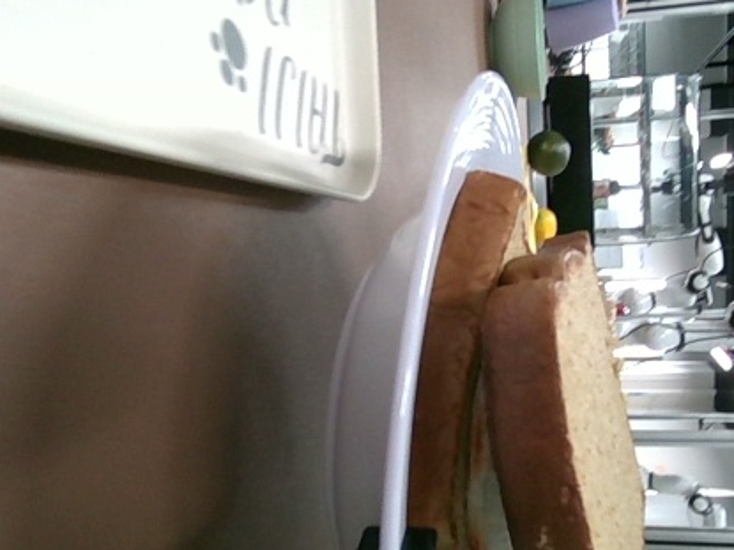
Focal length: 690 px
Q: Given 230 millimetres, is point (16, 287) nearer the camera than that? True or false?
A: True
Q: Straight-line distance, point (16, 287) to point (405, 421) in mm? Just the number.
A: 76
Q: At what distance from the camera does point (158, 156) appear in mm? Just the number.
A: 155
